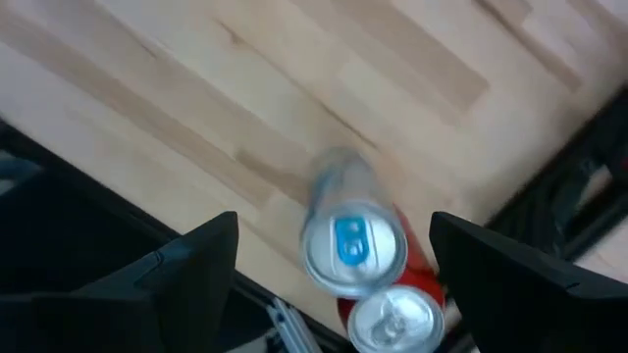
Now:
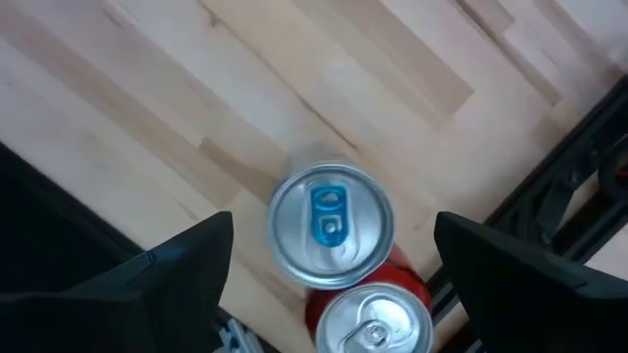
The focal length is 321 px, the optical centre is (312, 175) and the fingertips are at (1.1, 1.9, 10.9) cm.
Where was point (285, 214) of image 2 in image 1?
[315, 241]
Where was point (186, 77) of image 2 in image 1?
[217, 95]
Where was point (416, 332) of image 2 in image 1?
[430, 321]
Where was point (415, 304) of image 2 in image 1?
[428, 301]
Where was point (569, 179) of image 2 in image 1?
[586, 167]
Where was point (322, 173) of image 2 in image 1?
[343, 207]
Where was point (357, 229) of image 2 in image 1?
[376, 250]
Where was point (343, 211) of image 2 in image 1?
[364, 237]
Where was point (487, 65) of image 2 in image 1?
[503, 57]
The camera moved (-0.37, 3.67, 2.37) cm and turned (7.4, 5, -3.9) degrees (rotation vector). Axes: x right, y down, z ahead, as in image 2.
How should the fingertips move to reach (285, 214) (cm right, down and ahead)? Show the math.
Same point in image 1: (315, 241)
Lens distortion: small
Corrected for the turn = (315, 241) rotated by (-7.4, -5, 3.9) degrees = (280, 285)
Shift in y = 285 - 214 = 71 px
Pixels from centre = 285 - 175 = 110 px
Depth = (focal length * move down - pixels from centre * move ahead) / shift = (321 * 3.67 - 110 * 2.37) / 71 = (1178.07 - 260.7) / 71 = 917.37 / 71 = 12.9 cm
Right of the camera = (x - centre x) * depth / focal length = (285 - 312) * 12.9 / 321 = -1.1 cm
Down from the camera = (y - centre y) * depth / focal length = (214 - 175) * 12.9 / 321 = 1.6 cm
Offset = (right, down, depth) - fingertips = (-1.1, 1.6, 12.9) - (1.1, 1.9, 10.9) = (-2.2, -0.3, 2.0) cm
Would the fingertips close on that exact spot? no
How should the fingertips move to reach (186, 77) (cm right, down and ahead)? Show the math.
Same point in image 1: (217, 95)
Lens distortion: small
Corrected for the turn = (217, 95) rotated by (-7.4, -5, 3.9) degrees = (193, 129)
Shift in y = 129 - 77 = 52 px
Pixels from centre = 129 - 175 = -46 px
Depth = (focal length * move down - pixels from centre * move ahead) / shift = (321 * 3.67 - (-46) * 2.37) / 52 = (1178.07 - (-109.02)) / 52 = 1287.09 / 52 = 24.8 cm
Right of the camera = (x - centre x) * depth / focal length = (186 - 312) * 24.8 / 321 = -9.7 cm
Down from the camera = (y - centre y) * depth / focal length = (77 - 175) * 24.8 / 321 = -7.6 cm
Offset = (right, down, depth) - fingertips = (-9.7, -7.6, 24.8) - (1.1, 1.9, 10.9) = (-10.8, -9.5, 13.9) cm
Would the fingertips close on that exact spot? no
